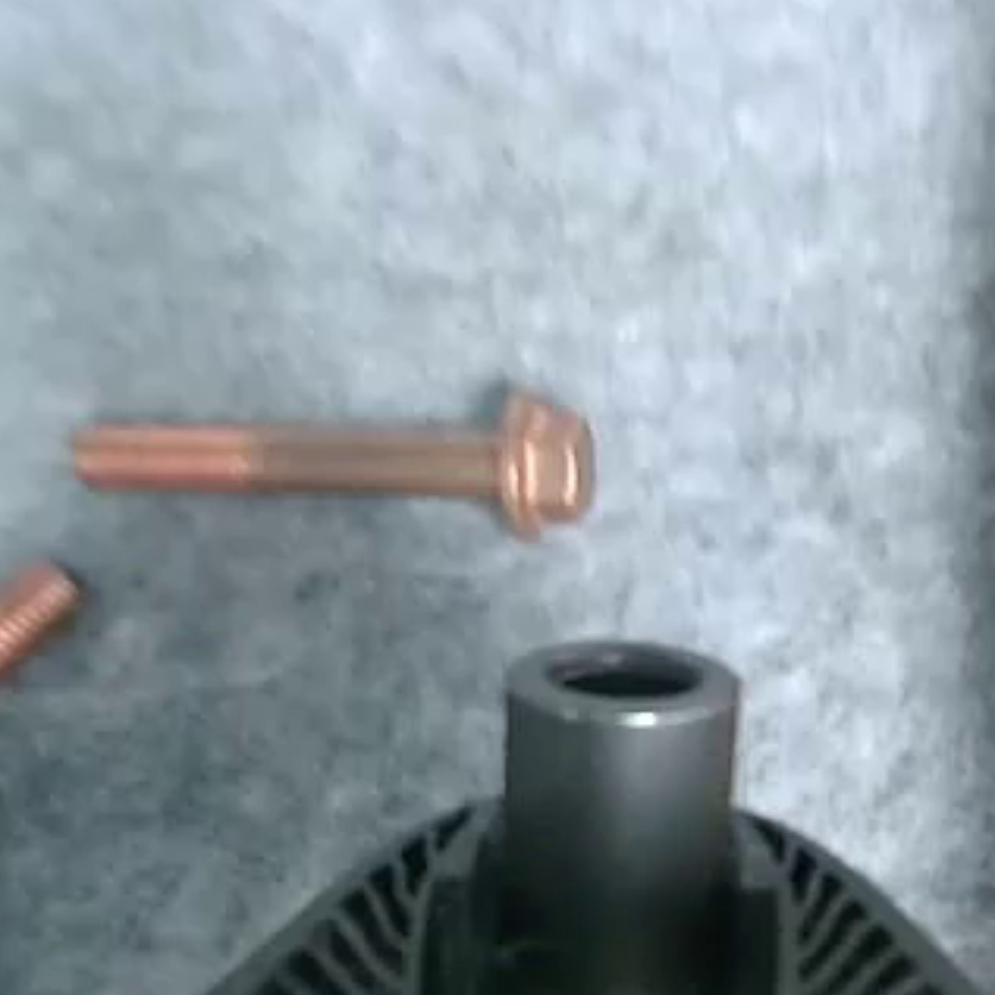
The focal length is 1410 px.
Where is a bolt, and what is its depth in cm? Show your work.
Position in the image: (532, 469)
Opposite edges: (76, 464), (591, 464)
Span in pixels = 591 - 76 = 515 px
True span ~ 7.3 cm
Distance = focal length * true span / span in pixels = 1410 * 7.3 / 515 = 20.0 cm
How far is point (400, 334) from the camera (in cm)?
20.9
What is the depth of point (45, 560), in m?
0.196
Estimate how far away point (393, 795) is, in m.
0.192
